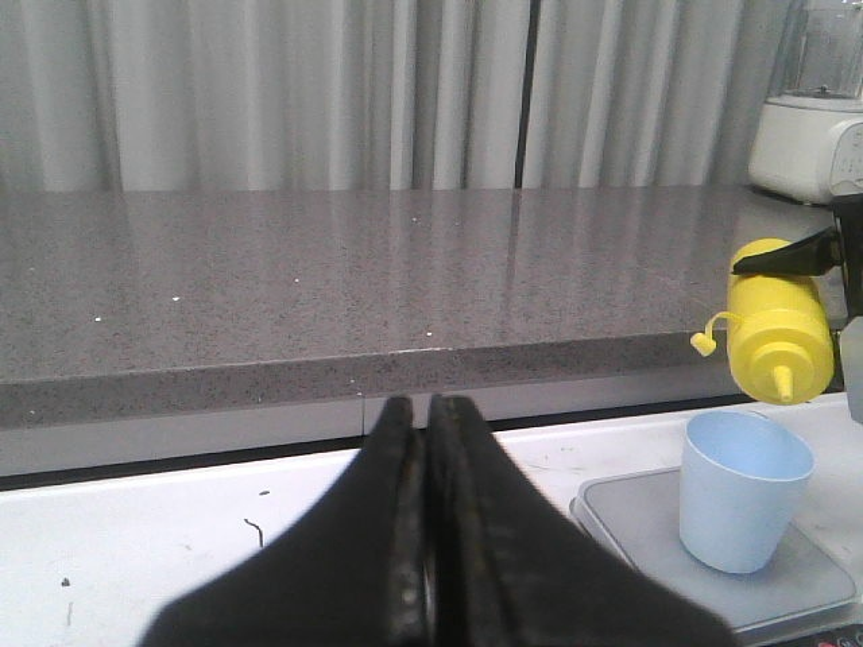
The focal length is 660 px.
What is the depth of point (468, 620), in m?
0.068
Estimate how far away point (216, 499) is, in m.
0.532
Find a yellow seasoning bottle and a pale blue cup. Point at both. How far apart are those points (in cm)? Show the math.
Yellow seasoning bottle: at (780, 347), depth ~ 42.9 cm
Pale blue cup: at (738, 529), depth ~ 40.7 cm
Offset across the image ~ 11.5 cm
Depth offset = 42.9 - 40.7 = 2.2 cm
Straight-line distance = sqrt(offset across the image**2 + depth offset**2) = sqrt(11.5**2 + 2.2**2) = 11.7 cm
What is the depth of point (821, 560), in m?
0.442
